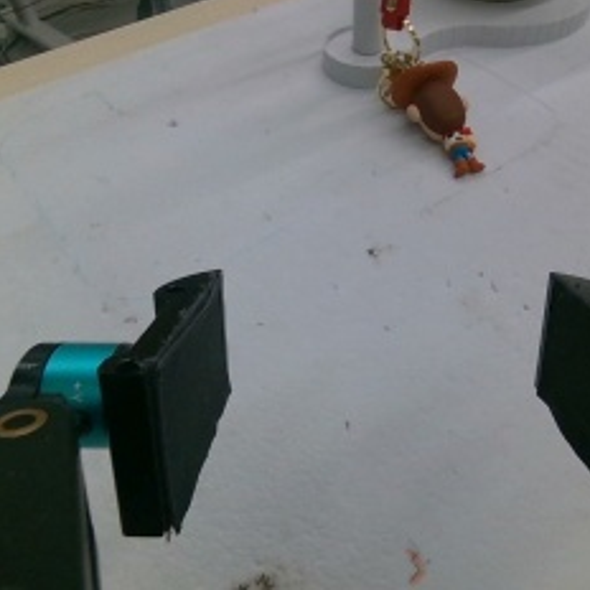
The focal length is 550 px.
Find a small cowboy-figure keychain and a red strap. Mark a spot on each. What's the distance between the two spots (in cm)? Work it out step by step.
Small cowboy-figure keychain: pixel (418, 90), depth ≈ 31.1 cm
Red strap: pixel (400, 13), depth ≈ 29.7 cm
Offset in the image plane ≈ 3.8 cm
Depth offset = 31.1 - 29.7 = 1.4 cm
Total distance = √(offset in the image plane² + depth offset²) = √(3.8² + 1.4²) = 4.0 cm
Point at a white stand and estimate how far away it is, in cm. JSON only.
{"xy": [459, 21], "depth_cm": 37.9}
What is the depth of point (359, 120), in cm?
33.0
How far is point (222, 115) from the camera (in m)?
0.334
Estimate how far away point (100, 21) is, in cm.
169.7
